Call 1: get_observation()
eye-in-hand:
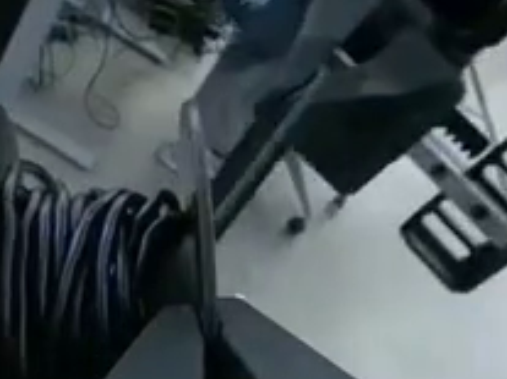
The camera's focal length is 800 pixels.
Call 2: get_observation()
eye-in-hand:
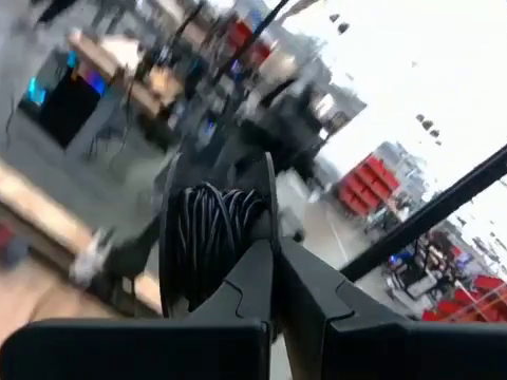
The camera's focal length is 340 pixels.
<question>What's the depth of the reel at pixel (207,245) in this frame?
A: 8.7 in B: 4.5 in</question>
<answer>B</answer>
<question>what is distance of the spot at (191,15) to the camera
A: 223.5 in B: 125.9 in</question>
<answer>B</answer>
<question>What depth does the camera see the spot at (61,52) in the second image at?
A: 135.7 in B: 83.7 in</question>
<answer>B</answer>
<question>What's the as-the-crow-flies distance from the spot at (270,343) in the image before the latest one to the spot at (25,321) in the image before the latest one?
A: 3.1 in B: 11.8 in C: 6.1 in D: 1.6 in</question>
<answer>D</answer>
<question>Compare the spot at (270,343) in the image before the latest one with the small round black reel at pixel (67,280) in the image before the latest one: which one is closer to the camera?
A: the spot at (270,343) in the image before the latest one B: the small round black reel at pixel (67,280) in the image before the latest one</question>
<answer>A</answer>
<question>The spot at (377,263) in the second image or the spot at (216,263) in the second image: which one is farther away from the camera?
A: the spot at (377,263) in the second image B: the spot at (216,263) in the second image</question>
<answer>A</answer>
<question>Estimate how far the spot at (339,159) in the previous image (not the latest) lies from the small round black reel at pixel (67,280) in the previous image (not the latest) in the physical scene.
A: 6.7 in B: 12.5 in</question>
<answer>A</answer>
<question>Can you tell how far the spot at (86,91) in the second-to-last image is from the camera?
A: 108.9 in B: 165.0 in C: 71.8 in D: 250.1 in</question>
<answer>A</answer>
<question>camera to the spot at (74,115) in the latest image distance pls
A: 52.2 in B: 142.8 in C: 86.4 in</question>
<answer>C</answer>
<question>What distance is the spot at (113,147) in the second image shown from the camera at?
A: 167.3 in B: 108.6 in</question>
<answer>B</answer>
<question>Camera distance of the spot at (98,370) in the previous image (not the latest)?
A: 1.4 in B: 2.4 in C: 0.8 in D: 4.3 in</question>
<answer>D</answer>
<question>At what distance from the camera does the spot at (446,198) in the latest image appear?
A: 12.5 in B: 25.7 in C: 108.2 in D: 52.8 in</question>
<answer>B</answer>
